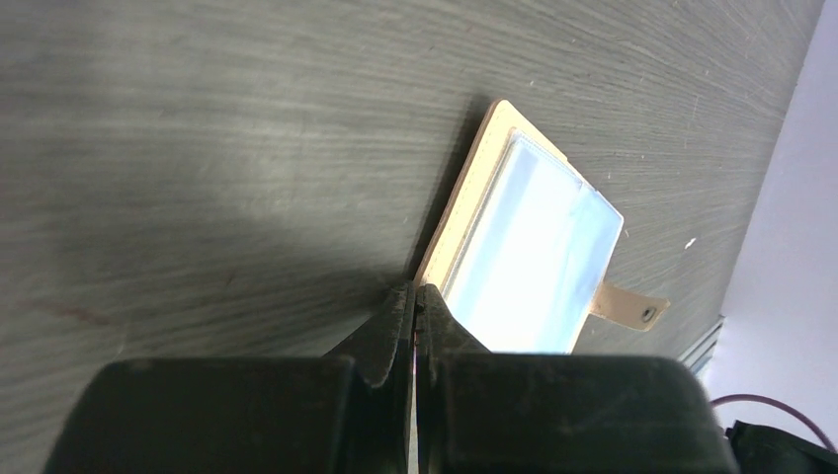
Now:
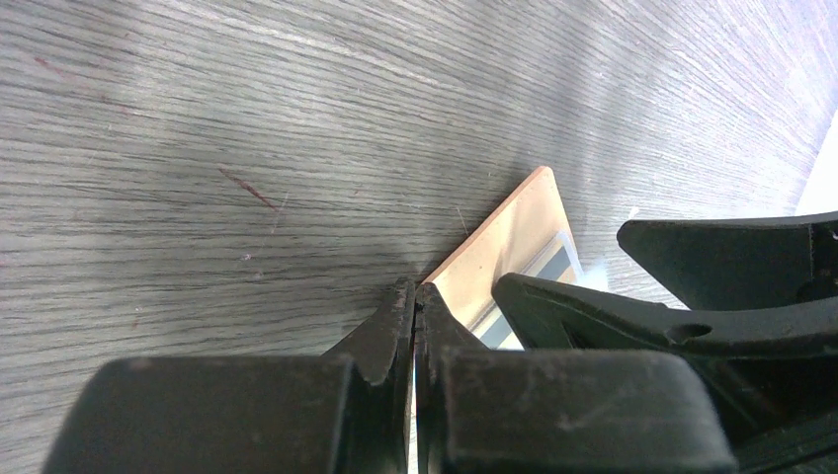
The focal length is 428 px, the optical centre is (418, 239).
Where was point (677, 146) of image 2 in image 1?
[630, 140]
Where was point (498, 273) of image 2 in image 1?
hidden
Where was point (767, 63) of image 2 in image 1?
[725, 35]
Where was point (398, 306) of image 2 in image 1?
on the gripper
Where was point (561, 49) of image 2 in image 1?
[478, 66]
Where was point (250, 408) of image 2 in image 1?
on the gripper
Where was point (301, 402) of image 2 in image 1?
on the gripper
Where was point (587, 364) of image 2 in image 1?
on the gripper
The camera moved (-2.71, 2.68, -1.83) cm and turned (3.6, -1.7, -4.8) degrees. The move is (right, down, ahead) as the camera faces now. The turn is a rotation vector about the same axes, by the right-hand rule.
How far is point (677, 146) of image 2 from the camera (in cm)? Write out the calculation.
Same point in image 1: (630, 140)
Lens distortion: small
Without the rotation = (630, 140) rotated by (-3.6, 1.7, 4.8) degrees = (650, 185)
Parallax in y = 185 - 146 = 39 px
Pixels from centre = 185 - 239 = -54 px
Depth = (focal length * move down - pixels from centre * move ahead) / parallax = (428 * 2.68 - (-54) * (-1.83)) / 39 = (1147.04 - 98.82) / 39 = 1048.22 / 39 = 26.9 cm
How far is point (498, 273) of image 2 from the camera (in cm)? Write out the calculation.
Same point in image 1: hidden, so can't triangulate
Depth ≈ 17.5 cm
